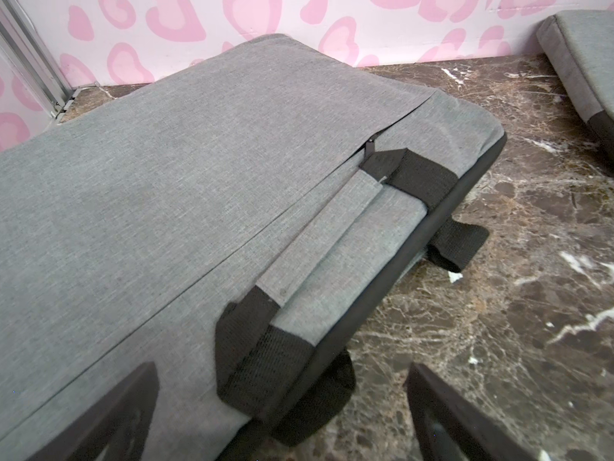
> Tell me the along-axis distance from the gripper's tips to the black handle strap located at (259, 355). [centimetres]
2.0
> If I wanted my jaws lined up with the black handle strap located at (259, 355), how far would I slide sideways? [centimetres] Positive means right.
-1.0
